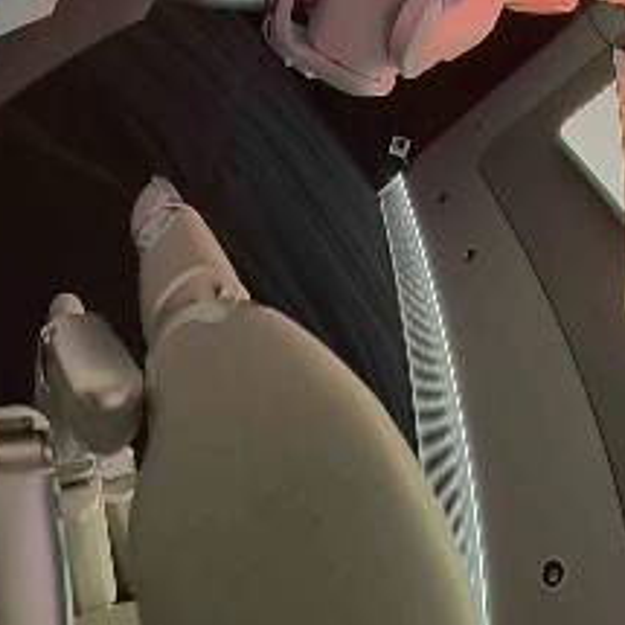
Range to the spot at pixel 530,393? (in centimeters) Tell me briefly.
The spot at pixel 530,393 is at a depth of 160.2 centimeters.
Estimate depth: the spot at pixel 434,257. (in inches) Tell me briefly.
The z-distance from the camera to the spot at pixel 434,257 is 92.9 inches.
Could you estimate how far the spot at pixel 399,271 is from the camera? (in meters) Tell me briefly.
Along the camera's viewing axis, the spot at pixel 399,271 is 2.455 meters out.
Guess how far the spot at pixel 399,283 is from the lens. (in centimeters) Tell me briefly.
The distance from the camera to the spot at pixel 399,283 is 240.0 centimeters.
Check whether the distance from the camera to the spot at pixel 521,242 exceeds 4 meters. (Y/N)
N.
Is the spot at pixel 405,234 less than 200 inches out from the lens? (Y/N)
Y.
